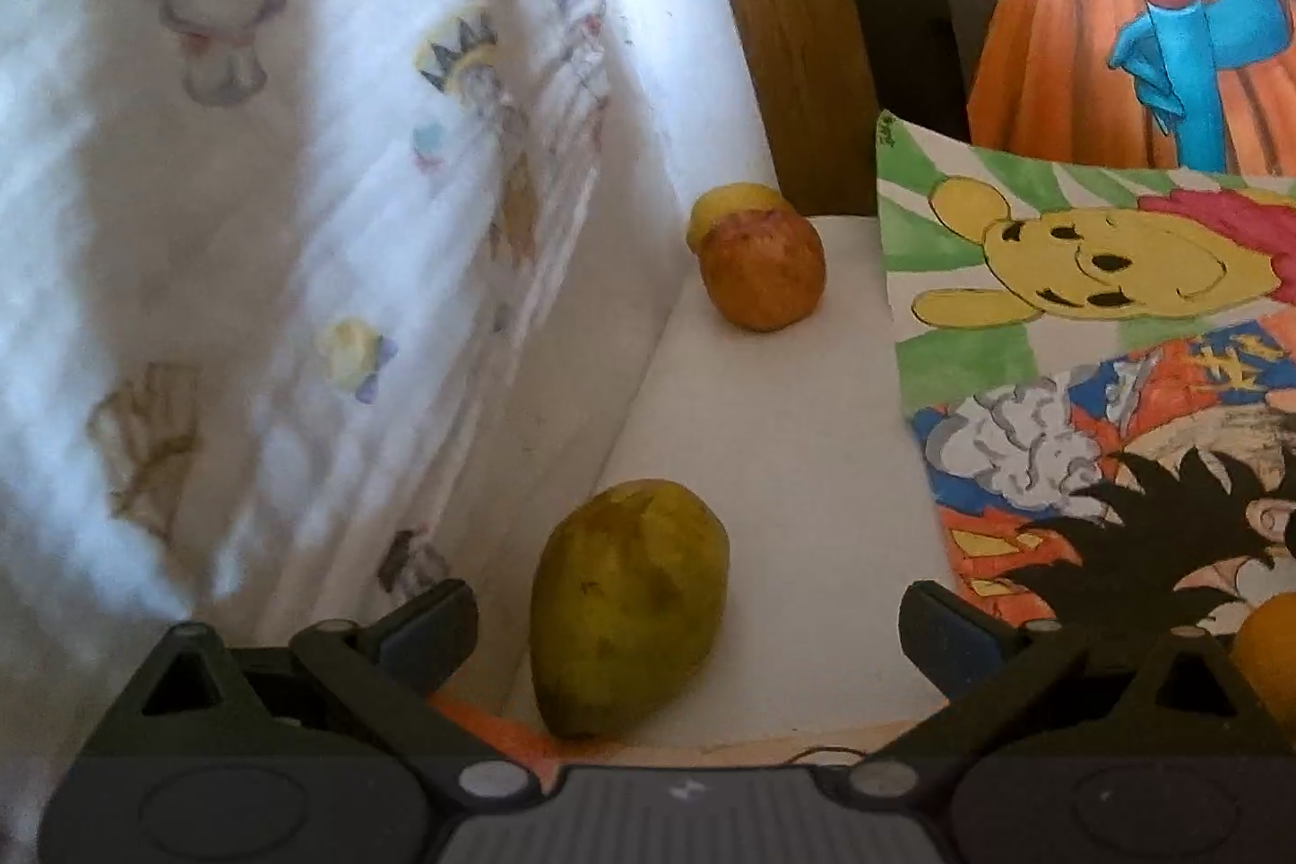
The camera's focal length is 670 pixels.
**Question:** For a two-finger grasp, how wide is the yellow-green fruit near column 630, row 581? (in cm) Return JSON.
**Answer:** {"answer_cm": 4.8}

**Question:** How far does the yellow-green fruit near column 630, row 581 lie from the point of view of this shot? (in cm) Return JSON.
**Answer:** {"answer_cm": 15.2}

